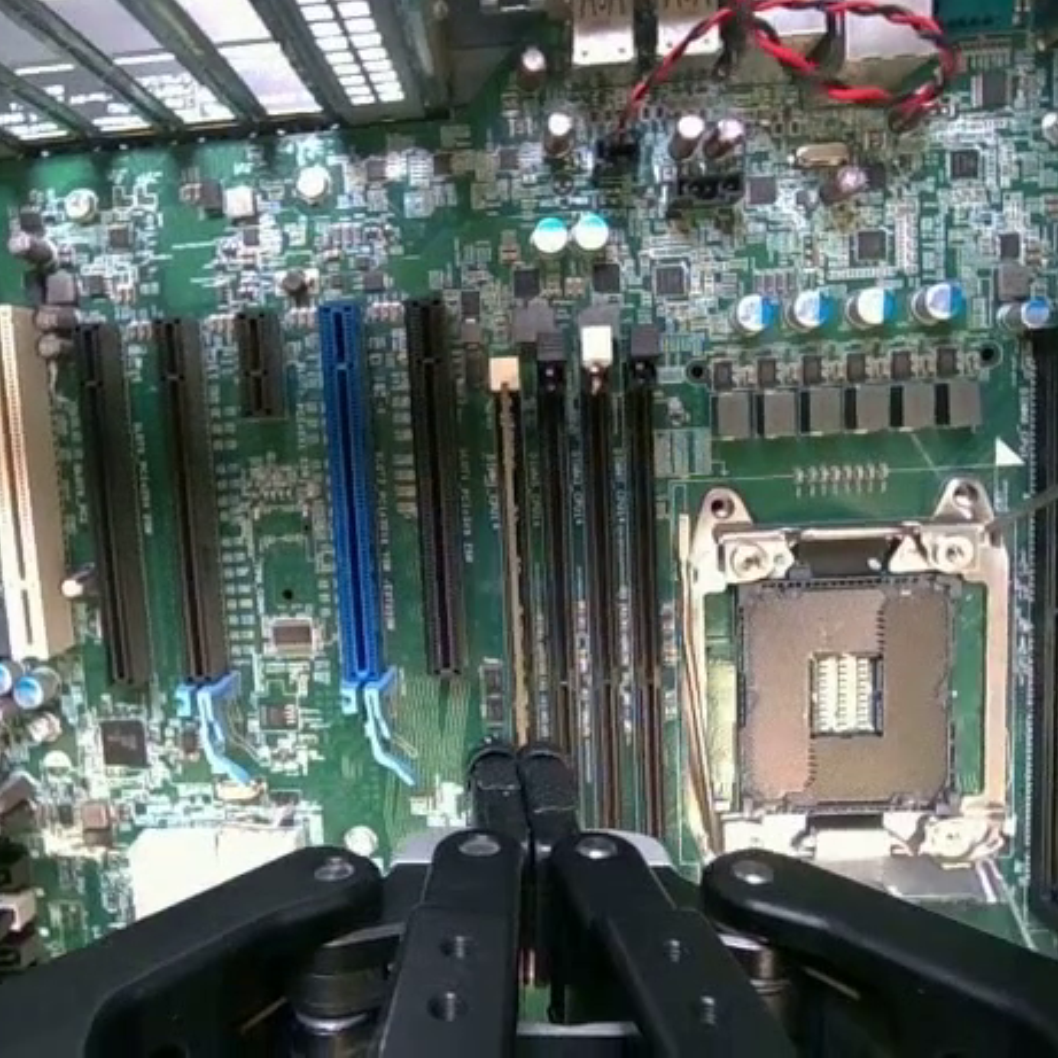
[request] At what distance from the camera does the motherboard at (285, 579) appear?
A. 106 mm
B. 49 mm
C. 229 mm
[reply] C.
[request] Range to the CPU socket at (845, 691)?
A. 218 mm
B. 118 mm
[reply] A.
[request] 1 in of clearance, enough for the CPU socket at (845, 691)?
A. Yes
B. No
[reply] B.
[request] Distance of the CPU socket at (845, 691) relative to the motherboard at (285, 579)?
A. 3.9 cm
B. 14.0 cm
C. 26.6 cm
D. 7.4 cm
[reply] B.
